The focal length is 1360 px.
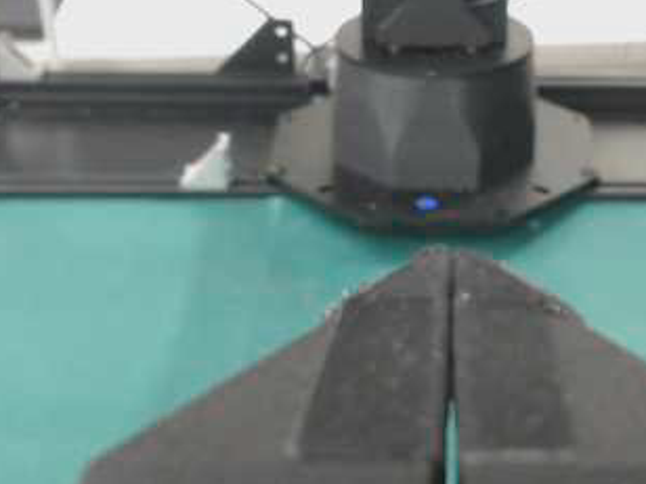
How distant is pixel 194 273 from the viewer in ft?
2.44

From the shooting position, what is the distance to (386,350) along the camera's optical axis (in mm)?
118

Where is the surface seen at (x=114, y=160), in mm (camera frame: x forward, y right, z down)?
(873, -130, -51)

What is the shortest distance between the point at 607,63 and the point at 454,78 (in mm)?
413

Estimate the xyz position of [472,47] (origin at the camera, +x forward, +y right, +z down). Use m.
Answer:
(0.762, 0.084, -0.110)

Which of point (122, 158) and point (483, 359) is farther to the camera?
point (122, 158)

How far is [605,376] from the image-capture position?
0.11 metres

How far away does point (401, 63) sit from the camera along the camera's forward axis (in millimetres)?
764

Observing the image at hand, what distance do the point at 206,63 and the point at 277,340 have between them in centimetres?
42.7

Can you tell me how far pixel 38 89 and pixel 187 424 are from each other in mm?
871

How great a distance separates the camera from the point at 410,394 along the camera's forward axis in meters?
0.11

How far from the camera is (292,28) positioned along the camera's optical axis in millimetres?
950

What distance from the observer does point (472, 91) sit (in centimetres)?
75.2

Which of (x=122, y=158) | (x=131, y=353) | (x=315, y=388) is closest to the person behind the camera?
(x=315, y=388)

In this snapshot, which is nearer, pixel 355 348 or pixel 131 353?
pixel 355 348

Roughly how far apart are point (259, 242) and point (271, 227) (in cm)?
1.8

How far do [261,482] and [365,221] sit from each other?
26.28 inches

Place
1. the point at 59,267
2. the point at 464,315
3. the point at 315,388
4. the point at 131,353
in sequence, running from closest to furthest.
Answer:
the point at 315,388
the point at 464,315
the point at 131,353
the point at 59,267

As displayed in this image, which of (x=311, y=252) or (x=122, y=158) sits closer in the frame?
(x=311, y=252)

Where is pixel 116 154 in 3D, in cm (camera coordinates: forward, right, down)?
(88.3, -13.0, -5.6)

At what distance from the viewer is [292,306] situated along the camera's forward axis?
711 millimetres

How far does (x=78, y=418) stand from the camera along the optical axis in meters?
0.64

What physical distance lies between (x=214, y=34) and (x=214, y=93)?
6.97 inches
